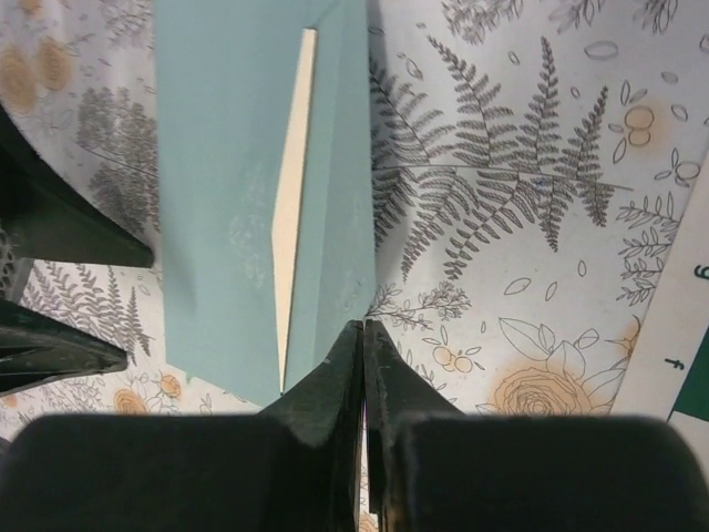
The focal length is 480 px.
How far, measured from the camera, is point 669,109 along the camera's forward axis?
159 mm

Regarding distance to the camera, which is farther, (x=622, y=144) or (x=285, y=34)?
(x=285, y=34)

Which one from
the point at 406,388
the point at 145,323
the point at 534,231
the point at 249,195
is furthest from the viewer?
the point at 145,323

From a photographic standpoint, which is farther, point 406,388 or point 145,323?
point 145,323

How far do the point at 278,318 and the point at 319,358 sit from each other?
31 millimetres

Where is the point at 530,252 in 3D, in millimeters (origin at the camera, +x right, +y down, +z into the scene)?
(71, -6, 193)

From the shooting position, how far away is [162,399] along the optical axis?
334mm

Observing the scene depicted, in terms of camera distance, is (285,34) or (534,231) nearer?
(534,231)

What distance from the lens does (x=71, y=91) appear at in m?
0.293

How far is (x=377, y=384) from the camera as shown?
9.3 cm

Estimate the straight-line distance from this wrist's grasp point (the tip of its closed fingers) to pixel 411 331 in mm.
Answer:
84

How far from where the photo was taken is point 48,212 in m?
0.261

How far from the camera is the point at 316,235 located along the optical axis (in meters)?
0.239

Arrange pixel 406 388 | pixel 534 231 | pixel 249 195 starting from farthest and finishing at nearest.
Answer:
pixel 249 195 > pixel 534 231 > pixel 406 388

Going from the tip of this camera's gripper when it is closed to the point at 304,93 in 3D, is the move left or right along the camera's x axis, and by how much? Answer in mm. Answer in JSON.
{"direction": "left", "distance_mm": 26}

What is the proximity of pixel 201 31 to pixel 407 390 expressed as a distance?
221 mm

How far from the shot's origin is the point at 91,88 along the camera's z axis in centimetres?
28.4

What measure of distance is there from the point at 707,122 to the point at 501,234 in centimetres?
7.8

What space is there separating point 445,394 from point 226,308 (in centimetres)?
13.4

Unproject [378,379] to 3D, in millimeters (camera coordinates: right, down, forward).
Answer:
(5, 22, 94)

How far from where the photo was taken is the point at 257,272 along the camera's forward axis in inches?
10.33

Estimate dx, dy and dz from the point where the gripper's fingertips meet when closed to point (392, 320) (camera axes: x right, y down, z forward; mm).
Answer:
(15, 7, 82)

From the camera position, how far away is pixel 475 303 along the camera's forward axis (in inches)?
8.26

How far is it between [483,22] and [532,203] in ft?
0.232

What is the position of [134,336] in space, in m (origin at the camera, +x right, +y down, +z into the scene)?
(-0.150, 0.048, 0.330)

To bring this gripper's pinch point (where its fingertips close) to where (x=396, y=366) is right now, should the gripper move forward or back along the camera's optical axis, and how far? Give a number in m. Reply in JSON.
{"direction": "back", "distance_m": 0.047}

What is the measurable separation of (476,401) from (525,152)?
0.376ft
